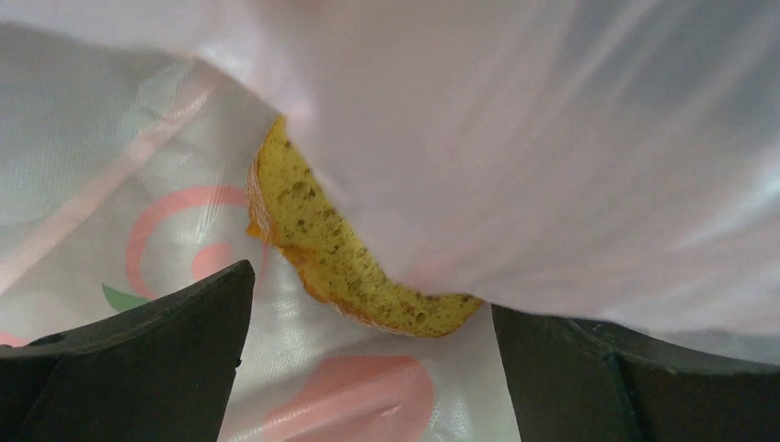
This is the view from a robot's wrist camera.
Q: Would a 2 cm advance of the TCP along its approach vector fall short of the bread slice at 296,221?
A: nope
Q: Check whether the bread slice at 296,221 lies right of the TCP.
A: nope
